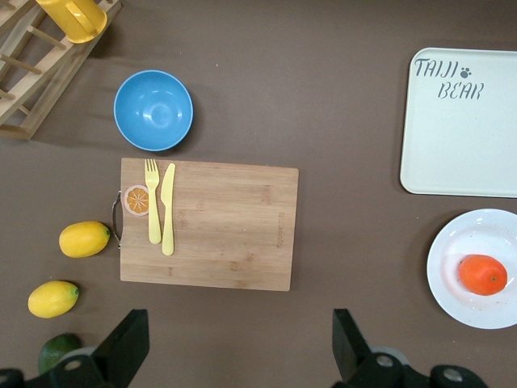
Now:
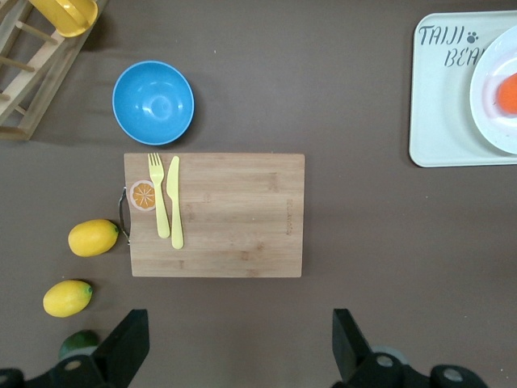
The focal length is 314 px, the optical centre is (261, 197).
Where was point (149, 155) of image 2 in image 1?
[146, 161]
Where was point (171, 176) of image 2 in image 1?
[166, 183]
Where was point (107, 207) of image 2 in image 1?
[100, 209]
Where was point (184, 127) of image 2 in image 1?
[182, 135]
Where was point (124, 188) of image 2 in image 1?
[119, 192]
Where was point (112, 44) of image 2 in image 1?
[118, 53]
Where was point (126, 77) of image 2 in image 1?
[129, 84]
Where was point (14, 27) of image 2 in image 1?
[26, 32]
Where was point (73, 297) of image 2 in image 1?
[59, 298]
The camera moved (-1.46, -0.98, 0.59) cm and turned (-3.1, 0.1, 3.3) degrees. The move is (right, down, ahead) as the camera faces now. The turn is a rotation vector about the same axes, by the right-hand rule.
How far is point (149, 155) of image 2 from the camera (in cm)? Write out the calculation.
Same point in image 1: (146, 161)
Lens distortion: small
With the camera's turn undone = (146, 161) rotated by (3.1, -0.1, -3.3) degrees = (142, 150)
Disparity in x = 142 - 149 = -7 px, too small to triangulate
Depth ~ 56.6 cm
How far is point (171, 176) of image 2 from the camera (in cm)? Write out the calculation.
Same point in image 1: (166, 183)
Lens distortion: small
With the camera's turn undone = (166, 183) rotated by (3.1, -0.1, -3.3) degrees = (164, 171)
Disparity in x = 164 - 171 = -7 px, too small to triangulate
Depth ~ 57.1 cm
